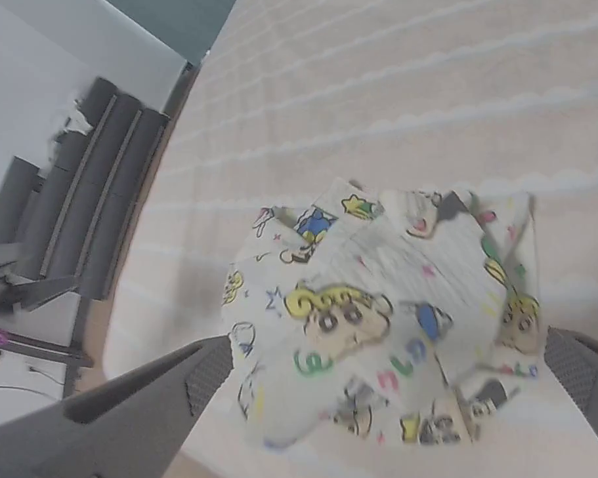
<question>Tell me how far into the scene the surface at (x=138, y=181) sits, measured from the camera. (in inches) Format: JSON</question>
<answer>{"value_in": 80.3}</answer>
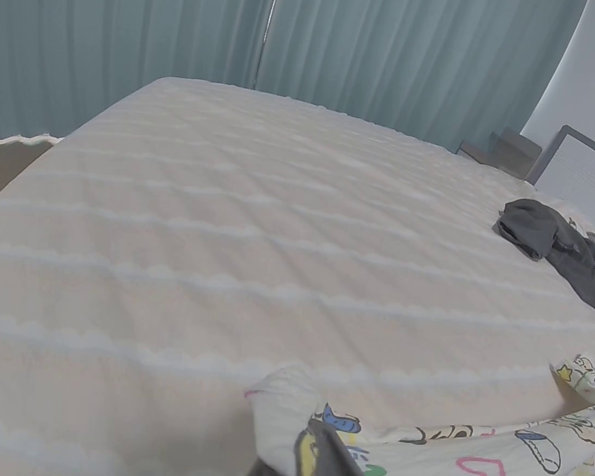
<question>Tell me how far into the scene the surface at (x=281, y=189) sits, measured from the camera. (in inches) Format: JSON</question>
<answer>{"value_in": 15.9}</answer>
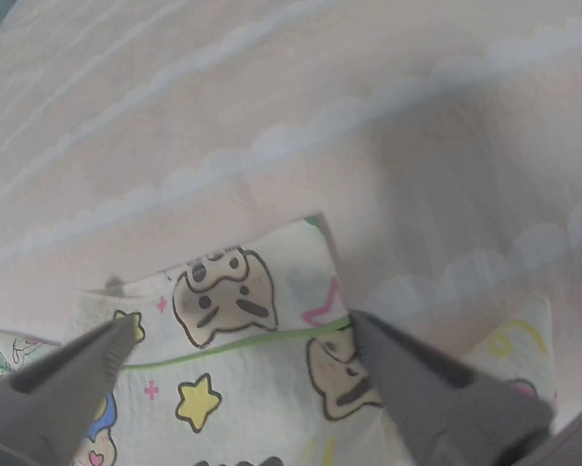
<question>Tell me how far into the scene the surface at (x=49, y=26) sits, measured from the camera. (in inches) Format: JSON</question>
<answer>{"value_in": 9.1}</answer>
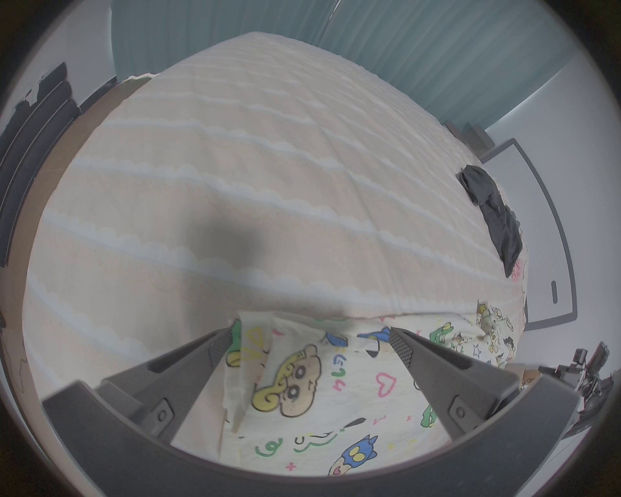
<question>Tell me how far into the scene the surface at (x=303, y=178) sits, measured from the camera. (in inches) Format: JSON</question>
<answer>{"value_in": 6.9}</answer>
